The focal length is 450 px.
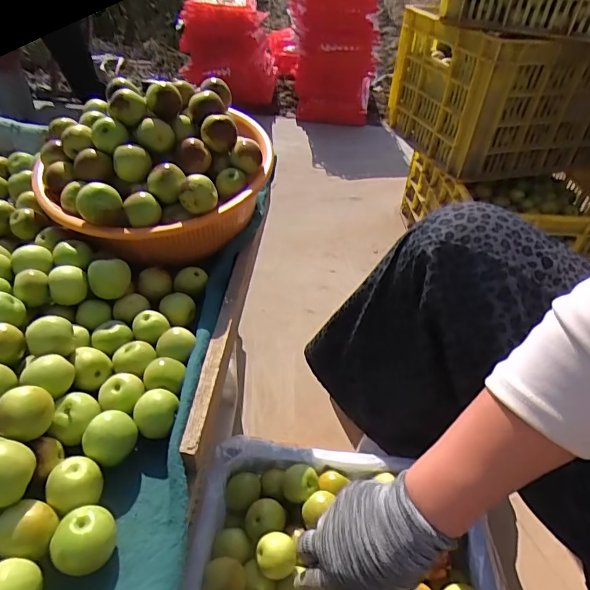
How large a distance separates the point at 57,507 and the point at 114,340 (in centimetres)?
14.6

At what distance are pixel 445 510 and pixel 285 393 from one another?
22.11 inches

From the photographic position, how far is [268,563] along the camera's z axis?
1.308 ft

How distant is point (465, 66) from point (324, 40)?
1229 mm

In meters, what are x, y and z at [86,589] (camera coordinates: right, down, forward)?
(-0.129, 0.182, 0.276)

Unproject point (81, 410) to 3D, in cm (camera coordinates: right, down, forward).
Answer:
(-16.2, 8.8, 33.8)

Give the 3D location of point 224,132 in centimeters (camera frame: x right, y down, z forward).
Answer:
(-7.7, -17.9, 49.0)

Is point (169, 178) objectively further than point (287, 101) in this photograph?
No

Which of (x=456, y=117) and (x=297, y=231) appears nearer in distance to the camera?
(x=456, y=117)

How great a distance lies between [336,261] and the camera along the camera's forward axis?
1217mm

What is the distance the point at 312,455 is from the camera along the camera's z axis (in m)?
0.49

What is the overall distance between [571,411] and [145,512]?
0.29m

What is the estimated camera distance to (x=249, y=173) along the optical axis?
0.48 metres

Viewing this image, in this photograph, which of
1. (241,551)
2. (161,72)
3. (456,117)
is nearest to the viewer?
(241,551)

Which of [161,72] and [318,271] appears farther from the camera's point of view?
[161,72]

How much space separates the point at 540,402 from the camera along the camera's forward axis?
0.965ft

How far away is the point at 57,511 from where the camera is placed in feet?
0.96

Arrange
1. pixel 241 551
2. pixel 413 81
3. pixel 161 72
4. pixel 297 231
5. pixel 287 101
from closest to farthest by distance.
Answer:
pixel 241 551
pixel 413 81
pixel 297 231
pixel 287 101
pixel 161 72

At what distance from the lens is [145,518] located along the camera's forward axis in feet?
1.02

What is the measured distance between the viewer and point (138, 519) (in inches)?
12.27

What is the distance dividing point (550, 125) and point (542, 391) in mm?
882

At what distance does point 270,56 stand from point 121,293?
247.1 centimetres

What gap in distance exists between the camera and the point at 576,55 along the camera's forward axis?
84.0cm
